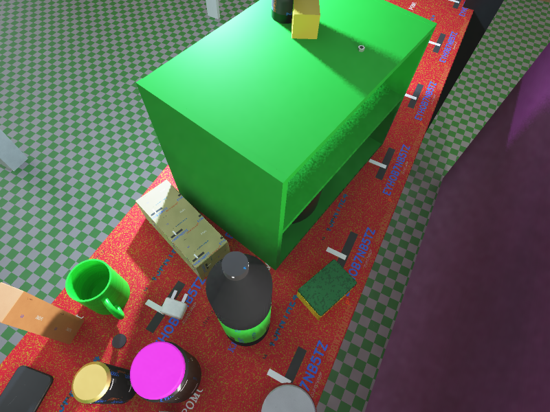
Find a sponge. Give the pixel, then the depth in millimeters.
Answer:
(326,289), 661 millimeters

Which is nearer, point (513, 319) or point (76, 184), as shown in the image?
point (513, 319)

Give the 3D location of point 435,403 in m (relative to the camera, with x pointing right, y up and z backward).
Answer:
(0.389, -0.479, -0.852)

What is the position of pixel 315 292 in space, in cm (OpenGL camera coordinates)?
(7.5, -16.3, -65.8)

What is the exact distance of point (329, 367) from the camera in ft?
2.07

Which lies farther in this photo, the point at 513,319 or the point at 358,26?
the point at 513,319

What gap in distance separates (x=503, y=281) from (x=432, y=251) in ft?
2.38

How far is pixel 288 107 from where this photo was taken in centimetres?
50.2

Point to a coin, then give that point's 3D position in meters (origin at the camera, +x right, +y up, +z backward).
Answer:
(119, 340), at (-0.284, -0.246, -0.641)

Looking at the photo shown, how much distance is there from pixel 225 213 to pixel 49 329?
0.34 metres

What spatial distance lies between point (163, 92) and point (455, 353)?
2.892ft

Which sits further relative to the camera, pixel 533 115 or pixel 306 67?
pixel 533 115

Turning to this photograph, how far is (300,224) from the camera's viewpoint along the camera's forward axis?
758 mm

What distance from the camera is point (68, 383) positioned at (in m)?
0.61

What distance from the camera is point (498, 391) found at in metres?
0.64

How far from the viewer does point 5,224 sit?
177.1 centimetres

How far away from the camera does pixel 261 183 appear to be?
0.48 m

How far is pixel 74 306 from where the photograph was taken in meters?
0.67

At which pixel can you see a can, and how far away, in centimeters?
(102, 384), 48.8 centimeters

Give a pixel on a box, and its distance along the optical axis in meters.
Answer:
[183,228], 0.678 meters

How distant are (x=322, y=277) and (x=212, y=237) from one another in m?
0.22
